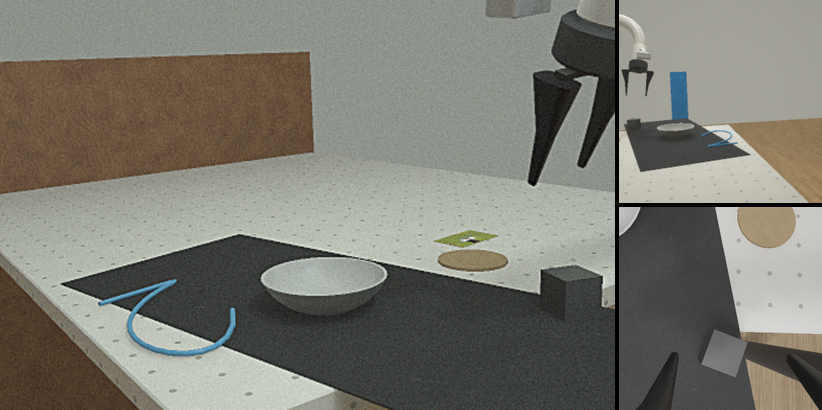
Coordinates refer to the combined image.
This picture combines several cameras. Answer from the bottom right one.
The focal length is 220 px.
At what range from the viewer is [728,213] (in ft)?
1.032

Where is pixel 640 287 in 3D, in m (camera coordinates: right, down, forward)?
(-0.106, -0.028, 0.278)

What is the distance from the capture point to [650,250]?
0.935 ft

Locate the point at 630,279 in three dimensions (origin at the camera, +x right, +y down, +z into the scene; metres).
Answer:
(-0.118, -0.039, 0.276)

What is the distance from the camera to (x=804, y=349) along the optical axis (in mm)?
1246

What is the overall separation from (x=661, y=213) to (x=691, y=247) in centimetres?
6.4

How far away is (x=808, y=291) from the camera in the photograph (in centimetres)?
32.8

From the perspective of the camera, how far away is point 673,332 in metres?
0.281

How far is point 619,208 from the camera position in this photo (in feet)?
0.911

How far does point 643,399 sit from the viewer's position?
0.874 feet

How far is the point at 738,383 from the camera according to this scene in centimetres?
29.2
